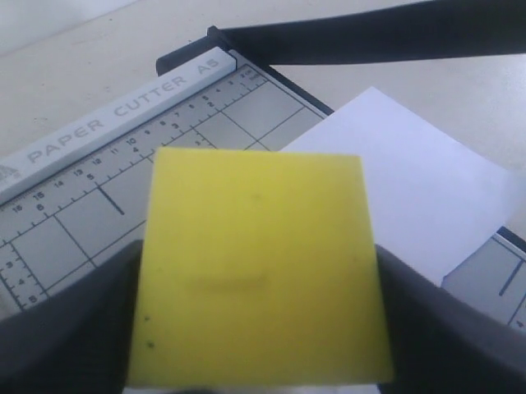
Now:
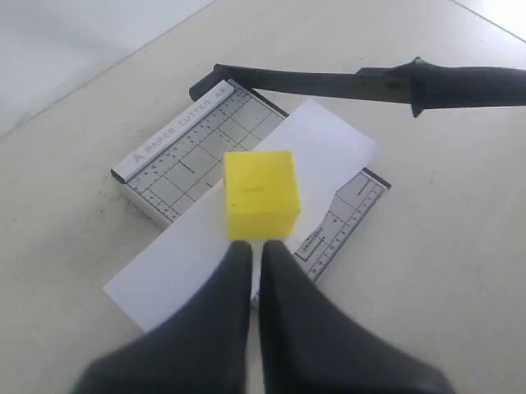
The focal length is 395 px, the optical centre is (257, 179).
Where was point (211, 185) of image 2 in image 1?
hidden
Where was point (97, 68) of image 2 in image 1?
[22, 33]
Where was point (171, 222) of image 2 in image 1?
hidden
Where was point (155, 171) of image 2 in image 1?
[40, 204]
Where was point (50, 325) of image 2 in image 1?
out of view
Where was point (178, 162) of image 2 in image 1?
[96, 188]
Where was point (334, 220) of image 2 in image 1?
hidden
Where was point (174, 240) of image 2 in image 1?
hidden
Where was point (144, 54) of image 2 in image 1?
[107, 22]
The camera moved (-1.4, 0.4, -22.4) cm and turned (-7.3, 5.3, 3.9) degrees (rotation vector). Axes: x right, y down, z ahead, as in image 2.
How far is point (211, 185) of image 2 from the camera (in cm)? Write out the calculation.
In image 1: hidden, so can't triangulate
Depth ≈ 39.8 cm
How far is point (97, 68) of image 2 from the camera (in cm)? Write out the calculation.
In image 1: (22, 33)
Lens distortion: small
Corrected for the turn = (22, 33) rotated by (7.3, -5.3, -3.9) degrees = (-59, -19)
Disparity in x = -59 - 97 = -156 px
Pixels from centre = -59 - 257 = -316 px
Depth = (focal length · move right - pixels from centre · move ahead) / disparity = (395 · (-1.4) - (-316) · (-22.4)) / (-156) = (-553 - 7078.4) / (-156) = -7631.4 / (-156) = 48.9 cm
